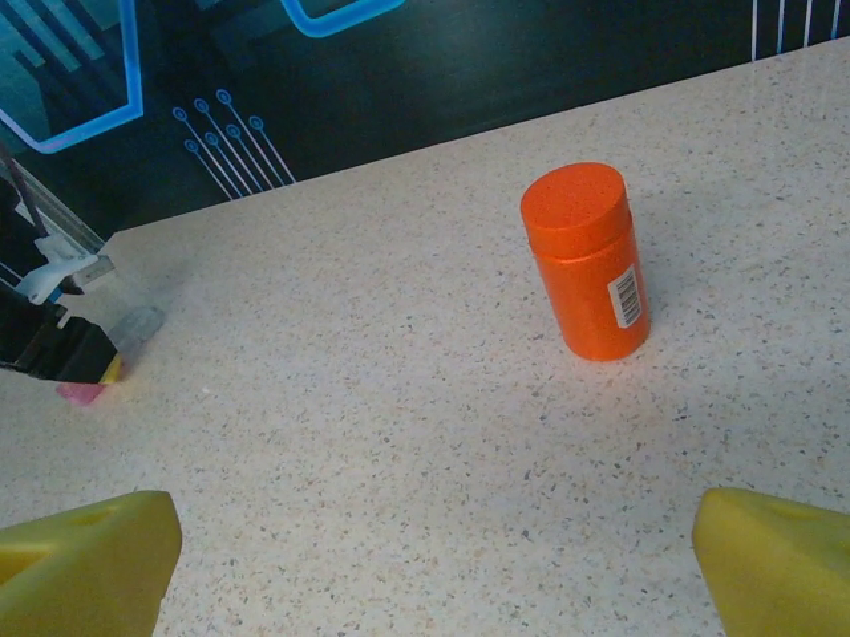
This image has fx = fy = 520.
If the two vertical halves of the frame changed places, would the orange bottle at (589, 259) be found to the left of the centre line? Format: JSON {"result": "yes"}
Is it false that the orange bottle at (589, 259) sits left of the photo's centre? Format: JSON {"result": "yes"}
